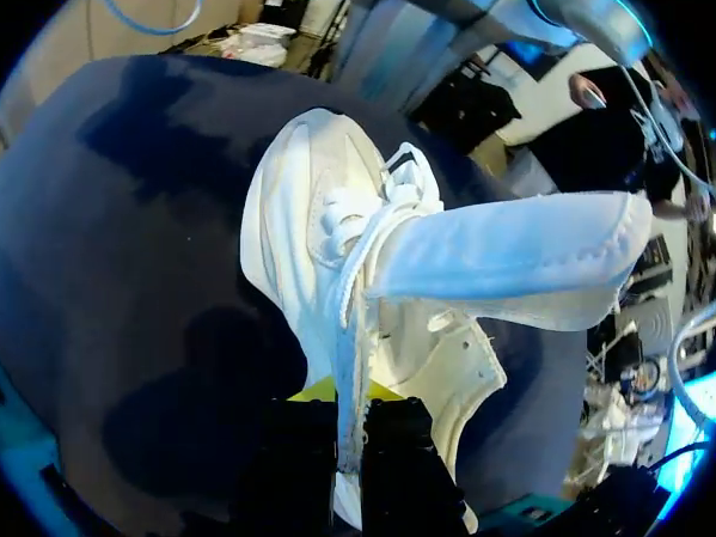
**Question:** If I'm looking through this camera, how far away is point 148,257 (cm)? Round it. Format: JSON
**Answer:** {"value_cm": 19}

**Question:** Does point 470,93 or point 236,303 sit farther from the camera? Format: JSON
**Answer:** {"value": "point 470,93"}

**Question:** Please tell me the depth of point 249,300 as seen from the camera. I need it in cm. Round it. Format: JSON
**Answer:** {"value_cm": 21}

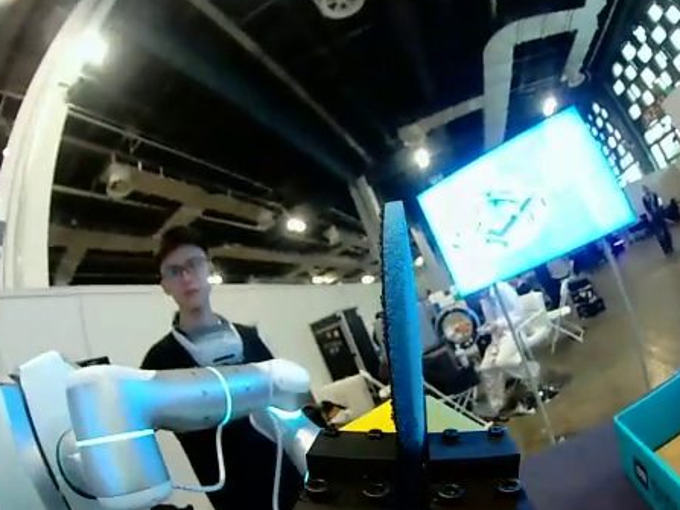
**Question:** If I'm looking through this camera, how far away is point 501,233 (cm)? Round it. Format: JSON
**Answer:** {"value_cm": 146}

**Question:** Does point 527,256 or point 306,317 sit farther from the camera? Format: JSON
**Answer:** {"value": "point 306,317"}

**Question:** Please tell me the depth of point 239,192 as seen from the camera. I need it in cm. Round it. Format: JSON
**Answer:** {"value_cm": 521}

